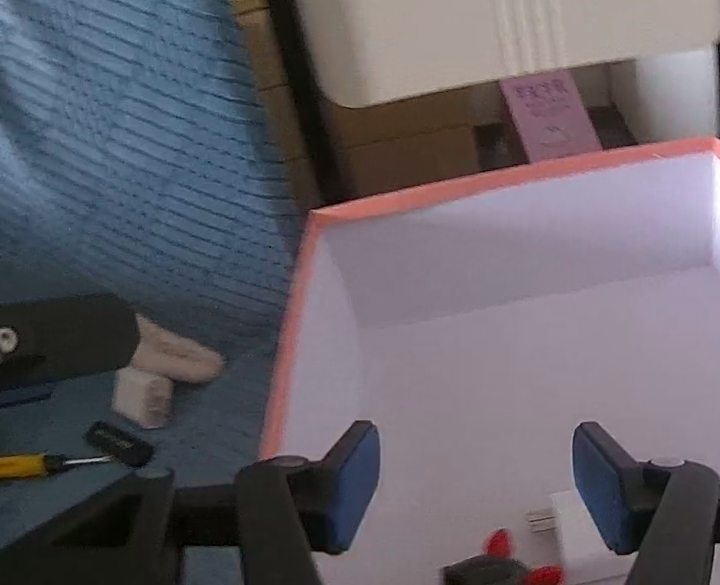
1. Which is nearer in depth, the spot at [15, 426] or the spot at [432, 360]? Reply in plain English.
Between the spot at [432, 360] and the spot at [15, 426], the nearer to the camera turns out to be the spot at [432, 360].
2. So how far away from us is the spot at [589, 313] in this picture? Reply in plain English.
The distance from the camera to the spot at [589, 313] is 42.5cm.
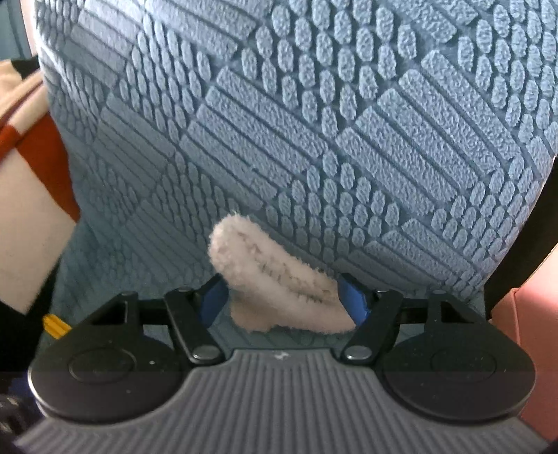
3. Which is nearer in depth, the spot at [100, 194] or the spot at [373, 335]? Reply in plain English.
Between the spot at [373, 335] and the spot at [100, 194], the nearer to the camera turns out to be the spot at [373, 335].
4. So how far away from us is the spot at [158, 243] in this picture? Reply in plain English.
The distance from the camera to the spot at [158, 243] is 17.2cm.
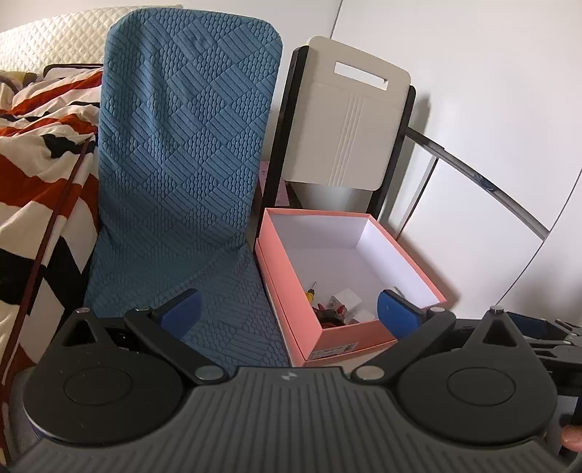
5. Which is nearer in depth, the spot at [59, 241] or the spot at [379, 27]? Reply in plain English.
Between the spot at [379, 27] and the spot at [59, 241], the nearer to the camera turns out to be the spot at [59, 241].
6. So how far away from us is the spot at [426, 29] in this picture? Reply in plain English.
The distance from the camera to the spot at [426, 29] is 63.6cm.
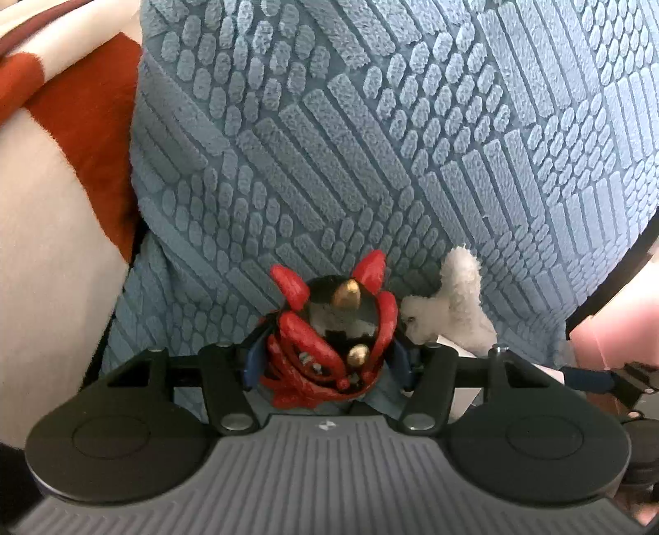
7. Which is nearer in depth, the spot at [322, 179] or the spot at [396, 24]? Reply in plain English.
Between the spot at [396, 24] and the spot at [322, 179], the nearer to the camera turns out to be the spot at [396, 24].
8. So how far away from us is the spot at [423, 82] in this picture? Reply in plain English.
The distance from the camera to the spot at [423, 82] is 11.5cm.
